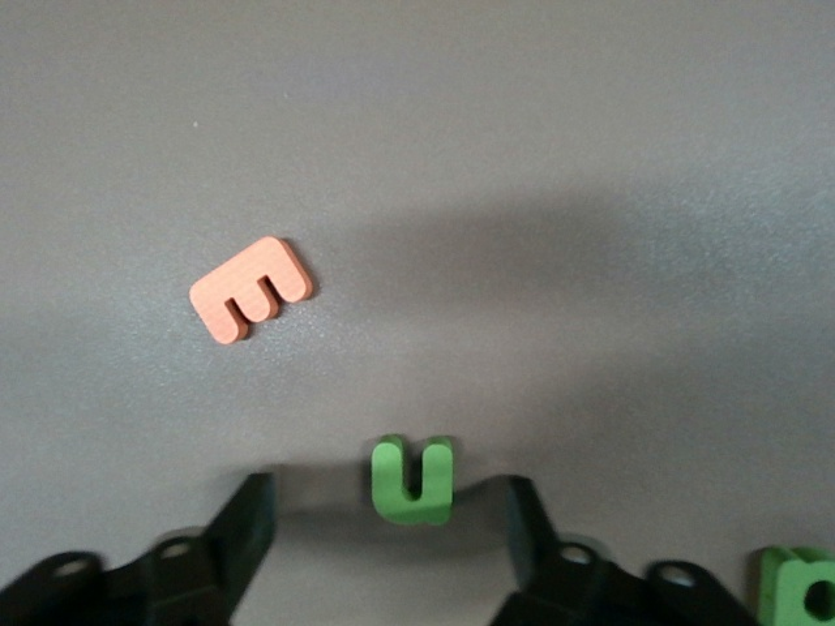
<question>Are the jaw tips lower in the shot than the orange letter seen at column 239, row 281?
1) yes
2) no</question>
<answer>1)</answer>
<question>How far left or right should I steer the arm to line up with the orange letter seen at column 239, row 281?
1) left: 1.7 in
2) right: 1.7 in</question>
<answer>1)</answer>
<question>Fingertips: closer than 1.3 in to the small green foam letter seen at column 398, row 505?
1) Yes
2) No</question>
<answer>1)</answer>
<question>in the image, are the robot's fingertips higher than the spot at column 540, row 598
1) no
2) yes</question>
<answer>2)</answer>
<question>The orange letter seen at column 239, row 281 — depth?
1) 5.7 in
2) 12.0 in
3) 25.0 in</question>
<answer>1)</answer>
